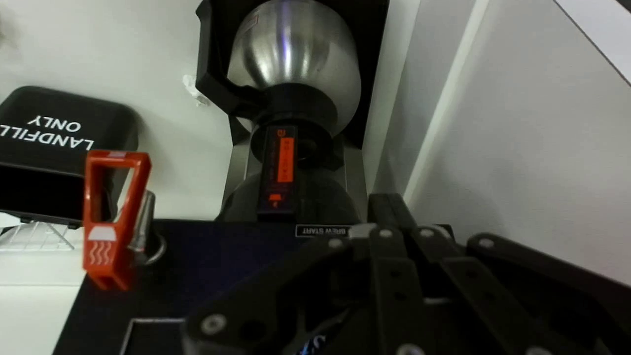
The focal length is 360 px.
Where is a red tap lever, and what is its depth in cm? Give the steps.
Pixel: (108, 257)
Edge pixels: (108, 288), (119, 151)
Size in pixels = sqrt((119 - 108)**2 + (288 - 151)**2) = 137 px
Actual size ~ 6.4 cm
Distance from the camera = focal length * actual size / size in pixels = 360 * 6.4 / 137 = 16.8 cm
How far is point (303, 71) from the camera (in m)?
0.404
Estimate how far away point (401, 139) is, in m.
0.537
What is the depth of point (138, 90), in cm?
55.2
